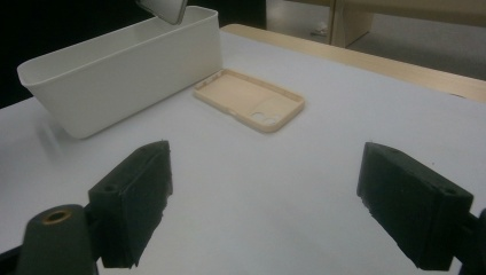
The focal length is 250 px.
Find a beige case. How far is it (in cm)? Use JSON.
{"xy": [249, 100], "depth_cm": 36.9}
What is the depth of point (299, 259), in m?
0.199
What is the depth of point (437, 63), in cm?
161.3
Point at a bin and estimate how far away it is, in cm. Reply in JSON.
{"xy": [126, 69], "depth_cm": 33.3}
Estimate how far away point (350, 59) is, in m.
0.468
